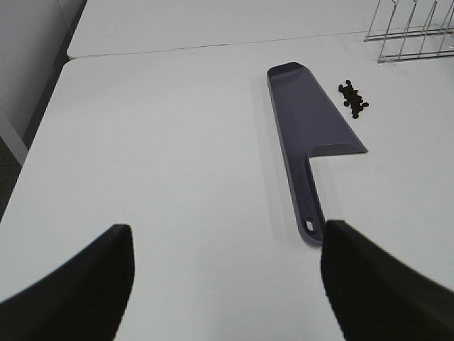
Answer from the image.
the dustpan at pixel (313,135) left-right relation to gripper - Right
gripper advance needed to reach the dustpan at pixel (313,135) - 368 mm
